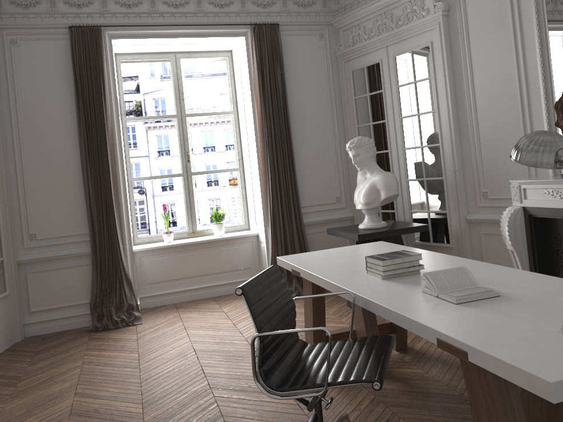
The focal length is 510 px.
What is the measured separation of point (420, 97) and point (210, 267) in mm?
3077

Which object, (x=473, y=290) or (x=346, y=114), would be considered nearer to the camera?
(x=473, y=290)

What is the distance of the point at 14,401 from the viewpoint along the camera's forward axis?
3604 mm

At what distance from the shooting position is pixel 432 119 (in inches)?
196

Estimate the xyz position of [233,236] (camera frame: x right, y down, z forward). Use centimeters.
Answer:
(-57, 30, 611)

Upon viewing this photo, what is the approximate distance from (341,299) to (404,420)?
259 centimetres

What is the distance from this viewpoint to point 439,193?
505 centimetres

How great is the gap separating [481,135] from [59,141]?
13.7ft

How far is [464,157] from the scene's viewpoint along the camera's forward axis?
481 centimetres

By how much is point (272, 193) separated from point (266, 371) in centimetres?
372

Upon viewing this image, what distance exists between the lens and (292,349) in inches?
98.6

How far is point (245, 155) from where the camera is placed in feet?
20.7

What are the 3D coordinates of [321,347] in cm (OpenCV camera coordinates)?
(19, 66, 253)

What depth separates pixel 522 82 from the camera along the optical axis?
13.8ft

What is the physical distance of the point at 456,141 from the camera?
4776mm

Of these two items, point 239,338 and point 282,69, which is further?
point 282,69

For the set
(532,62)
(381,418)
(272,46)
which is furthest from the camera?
(272,46)

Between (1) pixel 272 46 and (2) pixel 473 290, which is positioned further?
(1) pixel 272 46

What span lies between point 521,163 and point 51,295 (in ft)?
15.8

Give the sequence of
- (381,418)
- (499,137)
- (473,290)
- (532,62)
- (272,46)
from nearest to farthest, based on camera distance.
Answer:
1. (473,290)
2. (381,418)
3. (532,62)
4. (499,137)
5. (272,46)

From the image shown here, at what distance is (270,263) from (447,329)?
397 cm

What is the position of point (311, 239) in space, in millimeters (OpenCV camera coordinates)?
(354, 330, 6083)

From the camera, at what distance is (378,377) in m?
2.03
